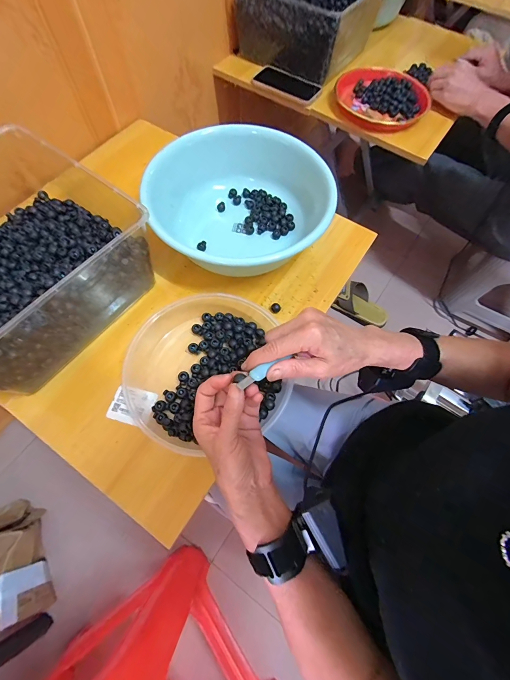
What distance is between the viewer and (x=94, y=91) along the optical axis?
59.4 centimetres

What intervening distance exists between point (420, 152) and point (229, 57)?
21.57 inches

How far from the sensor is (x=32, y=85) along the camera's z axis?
51.0cm

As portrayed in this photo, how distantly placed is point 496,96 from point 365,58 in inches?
15.73

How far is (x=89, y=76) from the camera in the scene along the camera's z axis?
0.574 m

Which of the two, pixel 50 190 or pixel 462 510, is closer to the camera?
pixel 462 510

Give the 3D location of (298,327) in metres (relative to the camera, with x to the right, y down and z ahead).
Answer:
(0.043, -0.013, 0.307)

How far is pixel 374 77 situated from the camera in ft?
2.425

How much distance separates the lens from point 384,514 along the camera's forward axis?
40.0 cm

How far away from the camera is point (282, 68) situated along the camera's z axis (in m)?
0.774

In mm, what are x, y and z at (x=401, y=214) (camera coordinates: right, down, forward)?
(570, -487, 1195)

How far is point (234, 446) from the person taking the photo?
279mm

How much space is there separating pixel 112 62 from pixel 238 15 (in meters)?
0.358

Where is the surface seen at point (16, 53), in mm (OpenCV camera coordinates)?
(-369, -443, 475)

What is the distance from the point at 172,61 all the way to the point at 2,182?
46.5cm

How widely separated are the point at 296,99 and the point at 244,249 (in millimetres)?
454

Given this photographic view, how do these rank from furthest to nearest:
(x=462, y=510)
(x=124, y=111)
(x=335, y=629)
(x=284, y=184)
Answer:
(x=124, y=111) > (x=284, y=184) > (x=462, y=510) > (x=335, y=629)

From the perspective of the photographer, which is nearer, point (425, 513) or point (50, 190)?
point (425, 513)

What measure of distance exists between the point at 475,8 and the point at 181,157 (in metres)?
1.259

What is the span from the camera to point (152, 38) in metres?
0.640

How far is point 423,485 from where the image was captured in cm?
40.7

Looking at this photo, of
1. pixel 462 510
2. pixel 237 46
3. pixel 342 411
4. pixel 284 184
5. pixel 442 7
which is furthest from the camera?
pixel 442 7

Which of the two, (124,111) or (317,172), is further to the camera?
(124,111)
